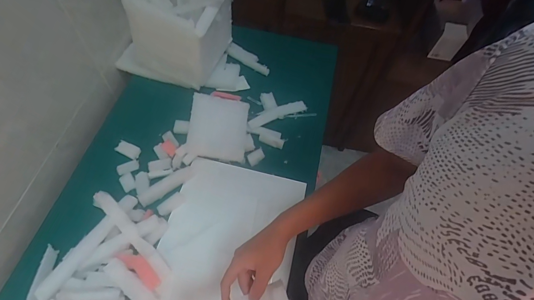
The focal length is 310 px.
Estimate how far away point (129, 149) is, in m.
0.781
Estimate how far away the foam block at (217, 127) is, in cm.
81.5
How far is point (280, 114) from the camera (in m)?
0.859
